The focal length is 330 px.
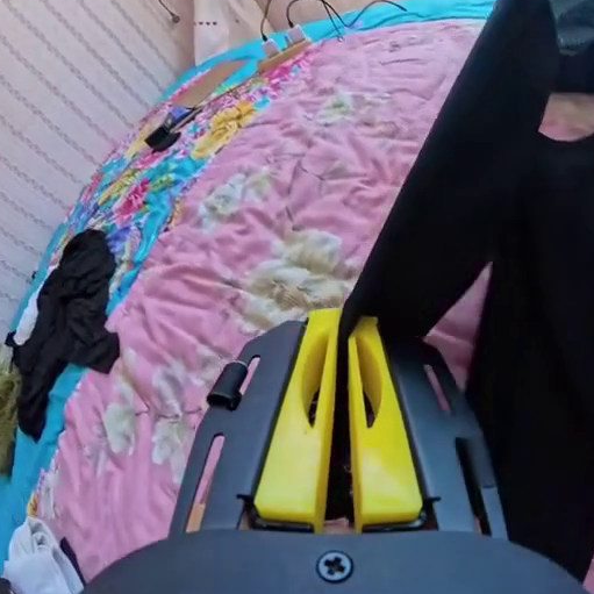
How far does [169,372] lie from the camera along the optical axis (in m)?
0.53

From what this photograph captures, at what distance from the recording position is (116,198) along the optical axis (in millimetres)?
1130

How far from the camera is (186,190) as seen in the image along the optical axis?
2.650ft

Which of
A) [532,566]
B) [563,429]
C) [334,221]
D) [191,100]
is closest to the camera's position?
[532,566]

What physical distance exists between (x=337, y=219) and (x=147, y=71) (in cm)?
193.6

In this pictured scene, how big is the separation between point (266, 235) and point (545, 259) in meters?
0.40

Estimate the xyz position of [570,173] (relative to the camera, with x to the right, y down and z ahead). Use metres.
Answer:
(0.307, -0.149, 0.276)

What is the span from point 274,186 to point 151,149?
0.91 meters

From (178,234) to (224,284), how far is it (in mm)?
243

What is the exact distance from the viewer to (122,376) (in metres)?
0.60

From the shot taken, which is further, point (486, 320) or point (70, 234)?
point (70, 234)

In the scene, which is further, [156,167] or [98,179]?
[98,179]

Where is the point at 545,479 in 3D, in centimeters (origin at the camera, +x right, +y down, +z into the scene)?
(19.9, 15.1, 19.1)

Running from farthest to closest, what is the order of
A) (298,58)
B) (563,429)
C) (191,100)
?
1. (191,100)
2. (298,58)
3. (563,429)

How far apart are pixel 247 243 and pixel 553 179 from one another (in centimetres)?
45.8

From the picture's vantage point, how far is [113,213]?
1.07 metres

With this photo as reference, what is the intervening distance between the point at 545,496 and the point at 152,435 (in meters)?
0.54

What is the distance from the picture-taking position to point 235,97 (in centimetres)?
99.5

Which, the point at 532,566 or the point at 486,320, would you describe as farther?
the point at 486,320

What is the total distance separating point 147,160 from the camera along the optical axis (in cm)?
113.5

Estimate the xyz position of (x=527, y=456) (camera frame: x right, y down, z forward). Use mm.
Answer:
(189, 134, 208)

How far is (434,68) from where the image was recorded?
0.54 metres

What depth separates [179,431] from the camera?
0.46m
